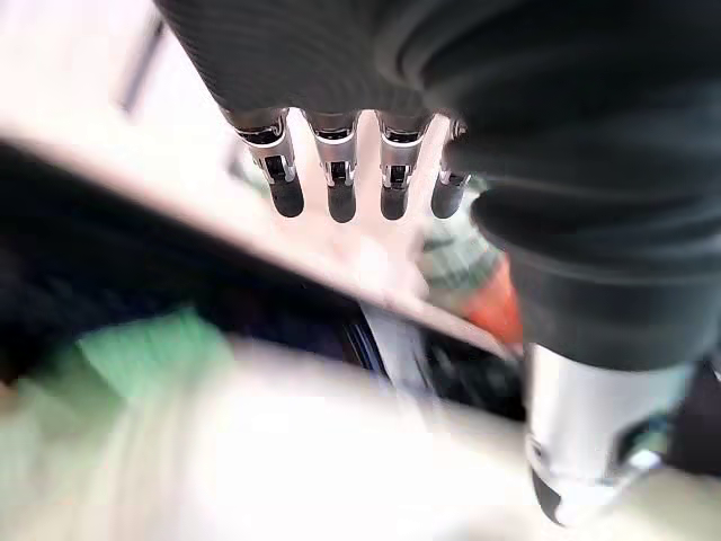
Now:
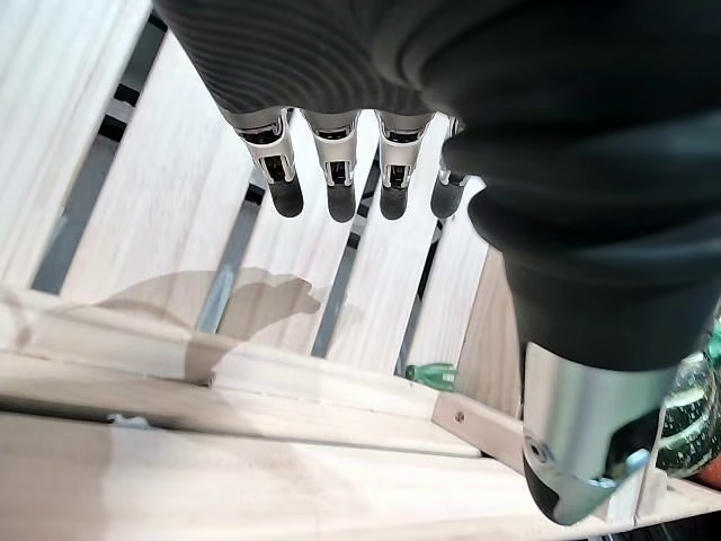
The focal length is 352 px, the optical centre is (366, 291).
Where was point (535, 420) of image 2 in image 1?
on the gripper
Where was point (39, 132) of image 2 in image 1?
out of view
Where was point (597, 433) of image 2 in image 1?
on the gripper
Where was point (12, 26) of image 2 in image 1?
out of view
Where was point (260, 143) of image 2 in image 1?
on the gripper
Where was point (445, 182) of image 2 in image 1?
on the gripper
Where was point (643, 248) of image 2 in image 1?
on the gripper
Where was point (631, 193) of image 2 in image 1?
on the gripper
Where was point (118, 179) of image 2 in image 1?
out of view
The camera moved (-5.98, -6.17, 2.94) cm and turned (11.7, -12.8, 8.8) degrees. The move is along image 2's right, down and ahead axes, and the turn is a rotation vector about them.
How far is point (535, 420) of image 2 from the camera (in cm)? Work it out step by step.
In image 1: it moves with the camera, so can't triangulate
Estimated depth ≈ 7.0 cm
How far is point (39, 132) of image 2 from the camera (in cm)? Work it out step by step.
In image 1: out of view, so can't triangulate
Estimated depth ≈ 16.2 cm
